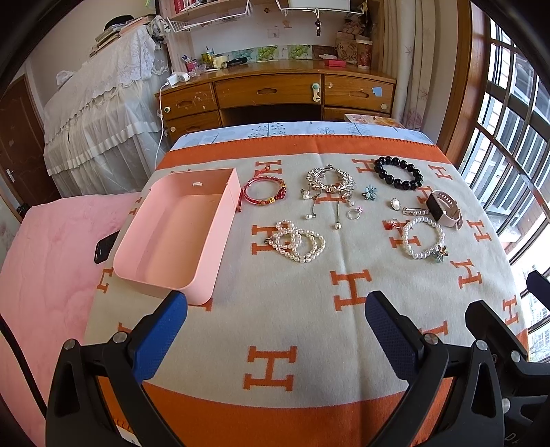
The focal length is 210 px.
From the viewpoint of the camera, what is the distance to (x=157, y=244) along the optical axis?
0.882ft

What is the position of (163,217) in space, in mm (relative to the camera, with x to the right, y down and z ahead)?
(-173, -25, 299)

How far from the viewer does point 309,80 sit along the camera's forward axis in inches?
28.99

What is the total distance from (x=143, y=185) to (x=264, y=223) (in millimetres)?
1331

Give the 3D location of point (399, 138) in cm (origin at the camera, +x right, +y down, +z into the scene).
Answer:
(30.3, -22.8, 40.5)

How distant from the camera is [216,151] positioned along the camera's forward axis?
404 mm

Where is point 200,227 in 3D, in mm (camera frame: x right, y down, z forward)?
(-100, -7, 279)

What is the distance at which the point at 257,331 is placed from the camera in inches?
7.57

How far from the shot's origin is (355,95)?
751mm

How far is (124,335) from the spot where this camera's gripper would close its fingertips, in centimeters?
9.1

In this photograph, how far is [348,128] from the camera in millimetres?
434

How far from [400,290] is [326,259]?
0.09 metres

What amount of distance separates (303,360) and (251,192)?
239 mm

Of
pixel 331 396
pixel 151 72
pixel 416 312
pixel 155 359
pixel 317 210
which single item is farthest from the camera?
pixel 151 72

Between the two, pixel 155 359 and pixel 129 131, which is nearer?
pixel 155 359

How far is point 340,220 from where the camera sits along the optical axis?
26.6 centimetres

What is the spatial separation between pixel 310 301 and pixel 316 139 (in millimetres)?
329

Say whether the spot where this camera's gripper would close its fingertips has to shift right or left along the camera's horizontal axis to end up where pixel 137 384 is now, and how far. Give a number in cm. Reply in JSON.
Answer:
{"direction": "left", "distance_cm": 4.2}

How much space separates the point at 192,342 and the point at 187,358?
0.02m

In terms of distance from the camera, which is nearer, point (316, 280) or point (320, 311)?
point (320, 311)

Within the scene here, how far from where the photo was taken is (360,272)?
219mm

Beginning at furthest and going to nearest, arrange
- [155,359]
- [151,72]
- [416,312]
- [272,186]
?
[151,72] → [272,186] → [416,312] → [155,359]

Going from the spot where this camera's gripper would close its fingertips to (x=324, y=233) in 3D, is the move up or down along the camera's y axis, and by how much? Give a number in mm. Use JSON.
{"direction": "up", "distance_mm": 34}

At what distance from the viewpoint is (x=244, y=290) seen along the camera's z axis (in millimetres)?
221

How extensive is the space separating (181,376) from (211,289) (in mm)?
103

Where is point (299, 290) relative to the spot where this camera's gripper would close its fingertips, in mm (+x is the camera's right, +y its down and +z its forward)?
(27, 25, 84)

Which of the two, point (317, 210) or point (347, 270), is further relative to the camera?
point (317, 210)
